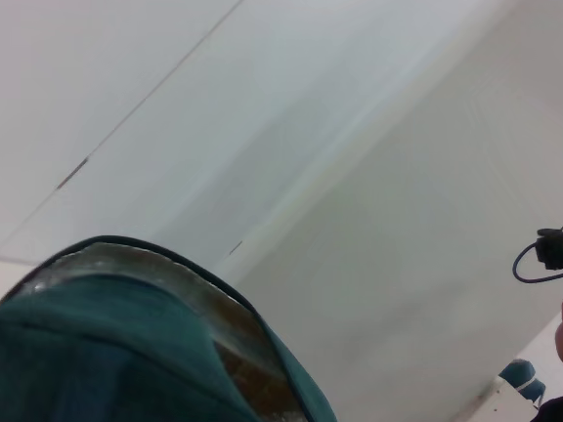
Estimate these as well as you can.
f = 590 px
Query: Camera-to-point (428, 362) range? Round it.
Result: The camera sees point (428, 362) at a depth of 144 centimetres.
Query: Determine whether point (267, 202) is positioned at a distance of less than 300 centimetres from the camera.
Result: yes
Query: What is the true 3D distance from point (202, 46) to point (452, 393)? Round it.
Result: In the real scene, point (202, 46) and point (452, 393) are separated by 116 centimetres, point to point.
